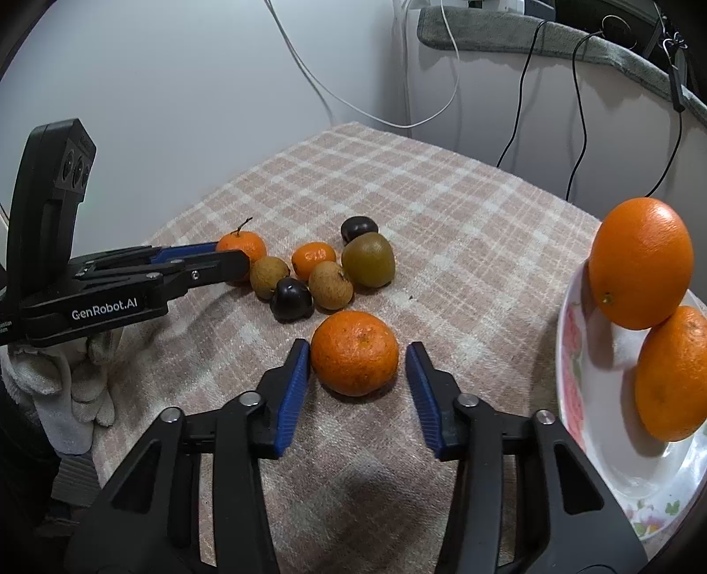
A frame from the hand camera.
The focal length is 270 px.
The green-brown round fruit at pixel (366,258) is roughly 30 millimetres across.
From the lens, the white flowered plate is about 100 millimetres away.
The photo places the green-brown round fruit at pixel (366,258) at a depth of 154 millimetres.
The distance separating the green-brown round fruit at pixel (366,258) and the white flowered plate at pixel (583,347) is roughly 132 millimetres.
